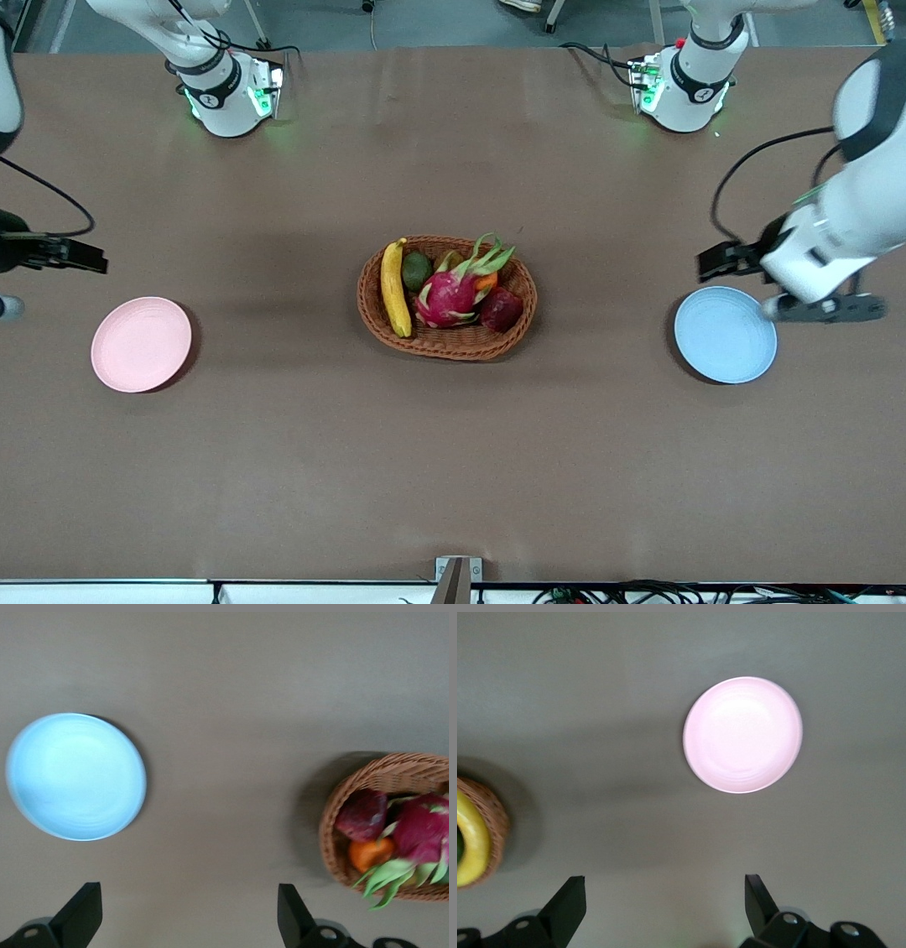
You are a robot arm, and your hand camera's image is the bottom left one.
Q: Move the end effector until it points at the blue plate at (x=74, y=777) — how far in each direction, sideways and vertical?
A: left 19.9 centimetres, up 5.2 centimetres
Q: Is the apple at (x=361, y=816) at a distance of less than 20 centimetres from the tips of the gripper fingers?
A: no
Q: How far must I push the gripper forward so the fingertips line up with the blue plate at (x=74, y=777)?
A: 30.6 centimetres
